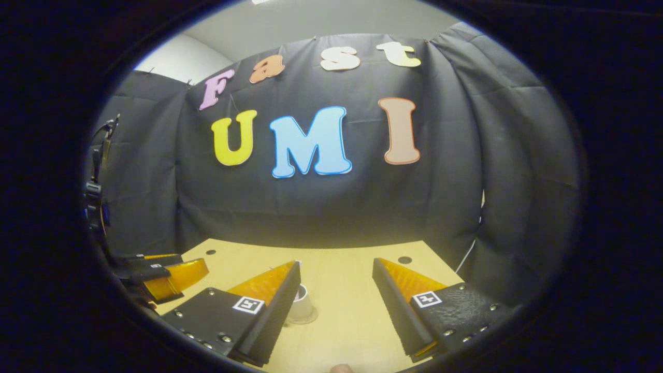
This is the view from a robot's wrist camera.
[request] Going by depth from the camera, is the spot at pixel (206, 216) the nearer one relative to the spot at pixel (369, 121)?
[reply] no
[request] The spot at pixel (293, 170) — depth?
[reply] 66.9 cm
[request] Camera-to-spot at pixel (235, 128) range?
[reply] 66.9 cm
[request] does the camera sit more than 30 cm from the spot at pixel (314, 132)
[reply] yes
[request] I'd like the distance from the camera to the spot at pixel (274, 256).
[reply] 59.7 cm
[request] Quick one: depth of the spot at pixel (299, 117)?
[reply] 61.4 cm
